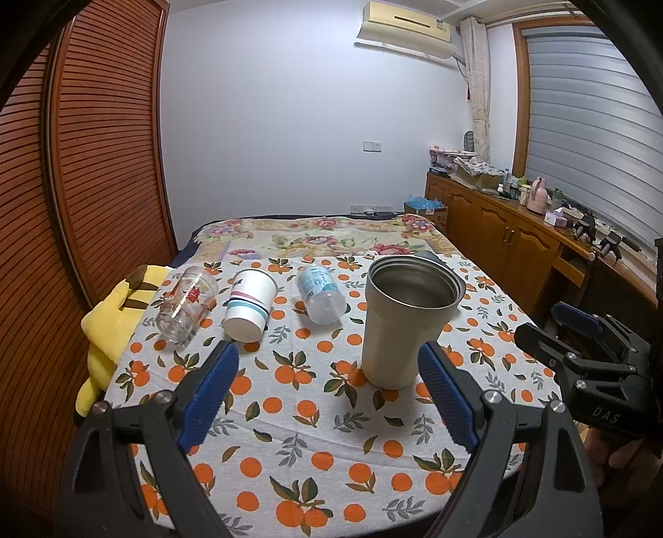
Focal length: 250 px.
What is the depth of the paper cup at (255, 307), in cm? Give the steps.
True size ≈ 5.7 cm
Endpoints: (228, 300), (270, 311)
Size in pixels = √((270 − 228)² + (311 − 300)²) = 43 px
Depth = focal length × true size ÷ size in pixels = 250 × 5.7 ÷ 43 = 33.1 cm
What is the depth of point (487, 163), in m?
1.796
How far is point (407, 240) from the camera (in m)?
1.306
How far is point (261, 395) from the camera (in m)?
0.251
